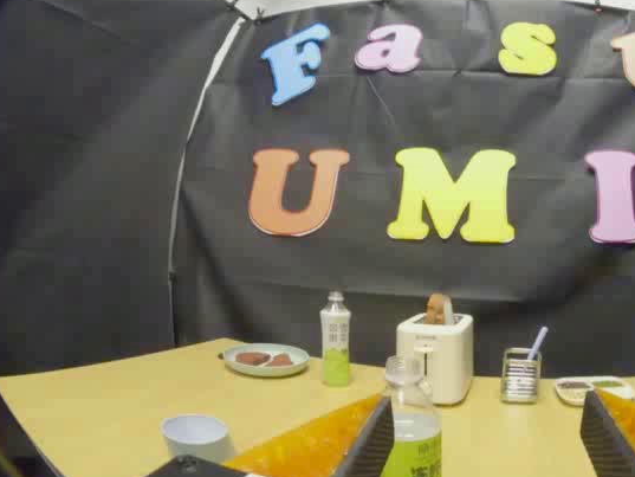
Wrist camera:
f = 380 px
The camera depth at the white toaster @ (436,355) is 60 cm.
The white toaster @ (436,355) lies at a distance from the small metal holder @ (520,376) of about 16 cm.
Of the plate @ (264,358) and the small metal holder @ (520,376), the one sitting further away is the plate.
The image puts point (328,289) at a depth of 104 cm.
In the depth comparison of point (506,274) and point (324,457), the closer one is point (324,457).
The real-world distance between the plate @ (264,358) and point (405,18) is approximately 130 cm.
The estimated depth of point (405,18) from the camera is 115 cm.
